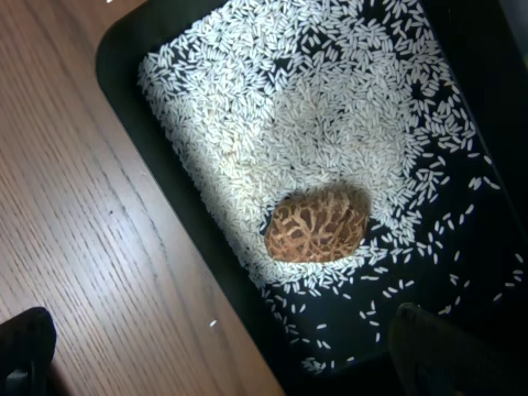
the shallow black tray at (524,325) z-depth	22.3 cm
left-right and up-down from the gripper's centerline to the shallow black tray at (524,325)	Right by 19.1 cm / down by 9.8 cm
